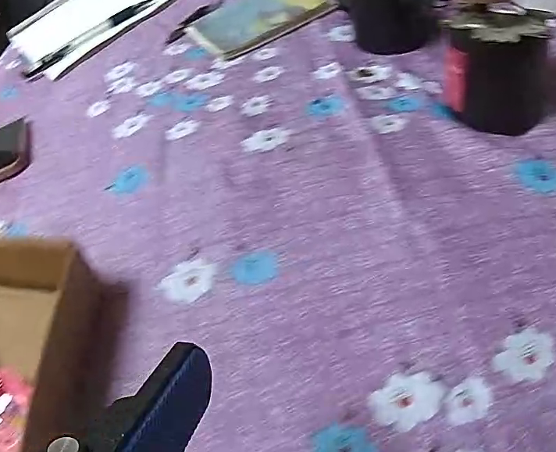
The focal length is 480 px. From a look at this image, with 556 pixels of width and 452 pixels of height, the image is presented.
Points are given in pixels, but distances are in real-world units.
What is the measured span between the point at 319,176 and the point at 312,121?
0.152 feet

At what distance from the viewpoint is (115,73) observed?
37.8 centimetres

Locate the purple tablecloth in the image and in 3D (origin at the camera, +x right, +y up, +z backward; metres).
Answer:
(333, 232), at (0.026, -0.003, -0.223)

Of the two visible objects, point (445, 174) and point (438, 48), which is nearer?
point (445, 174)

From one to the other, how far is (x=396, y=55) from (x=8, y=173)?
0.29 m

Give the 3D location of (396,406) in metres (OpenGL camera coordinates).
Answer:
(0.041, -0.068, -0.167)

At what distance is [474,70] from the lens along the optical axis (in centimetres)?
22.0

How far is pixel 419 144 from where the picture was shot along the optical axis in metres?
0.24

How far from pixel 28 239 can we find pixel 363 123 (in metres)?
0.19

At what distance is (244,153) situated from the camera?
27.1 centimetres

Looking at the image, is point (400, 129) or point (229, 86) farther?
point (229, 86)

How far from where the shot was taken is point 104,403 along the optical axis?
19.3 centimetres

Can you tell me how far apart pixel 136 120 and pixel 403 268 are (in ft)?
0.71

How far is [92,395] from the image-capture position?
0.645 feet

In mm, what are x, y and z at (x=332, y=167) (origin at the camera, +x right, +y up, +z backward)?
(28, 30, -248)

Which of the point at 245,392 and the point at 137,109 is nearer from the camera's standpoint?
the point at 245,392

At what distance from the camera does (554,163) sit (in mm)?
218

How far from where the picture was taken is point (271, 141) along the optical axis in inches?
10.75
